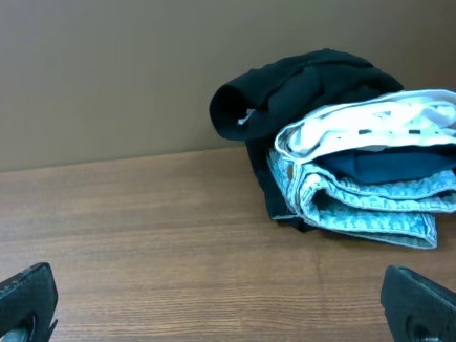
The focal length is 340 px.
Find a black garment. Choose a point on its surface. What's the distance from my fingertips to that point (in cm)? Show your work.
Where the fingertips would meet: pixel (225, 281), depth: about 9.5 cm
Black garment: pixel (408, 163), depth: about 34.8 cm
Ahead = object depth - fingertip depth = 34.8 - 9.5 = 25.3 cm
Right of the fingertips: about 18.7 cm
Down from the fingertips: about -2.8 cm
Distance = sqrt(ahead^2 + right^2 + down^2) = sqrt(25.3^2 + 18.7^2 + (-2.8)^2) = 31.6 cm
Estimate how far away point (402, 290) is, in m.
0.086
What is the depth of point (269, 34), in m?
0.535
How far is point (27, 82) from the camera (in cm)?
58.3
